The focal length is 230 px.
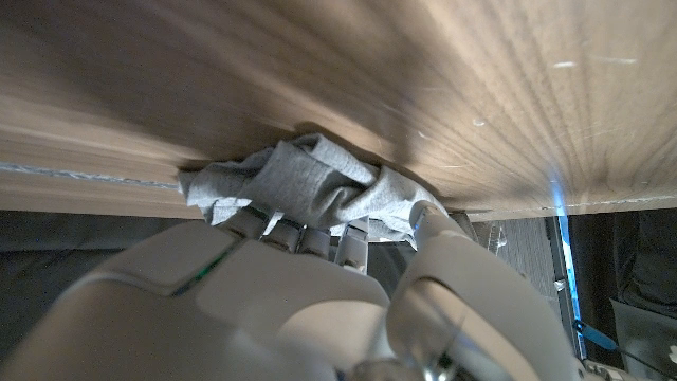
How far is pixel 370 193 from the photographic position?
0.119 metres

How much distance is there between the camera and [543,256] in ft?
5.063

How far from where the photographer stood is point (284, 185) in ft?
0.346

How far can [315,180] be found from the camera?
0.349 feet

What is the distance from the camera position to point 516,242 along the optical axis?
64.87 inches

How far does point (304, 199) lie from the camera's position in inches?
4.34

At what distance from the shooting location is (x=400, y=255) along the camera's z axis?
2.789 ft

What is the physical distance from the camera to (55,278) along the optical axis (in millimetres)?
315

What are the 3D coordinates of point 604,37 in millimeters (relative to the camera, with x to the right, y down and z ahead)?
(67, -36, 58)

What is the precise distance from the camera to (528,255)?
1595 mm
